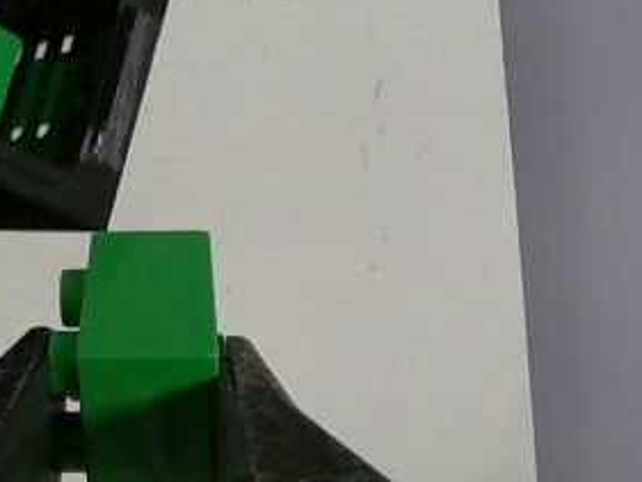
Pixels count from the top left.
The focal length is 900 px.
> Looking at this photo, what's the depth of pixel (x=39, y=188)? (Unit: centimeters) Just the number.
21.6
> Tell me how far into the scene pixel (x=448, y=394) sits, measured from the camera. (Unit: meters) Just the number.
0.632
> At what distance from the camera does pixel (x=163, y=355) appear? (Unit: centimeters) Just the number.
12.4
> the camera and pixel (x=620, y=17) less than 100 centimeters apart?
yes
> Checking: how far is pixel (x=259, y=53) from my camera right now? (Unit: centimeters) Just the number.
47.7
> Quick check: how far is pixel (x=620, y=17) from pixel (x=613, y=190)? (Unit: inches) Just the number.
5.0
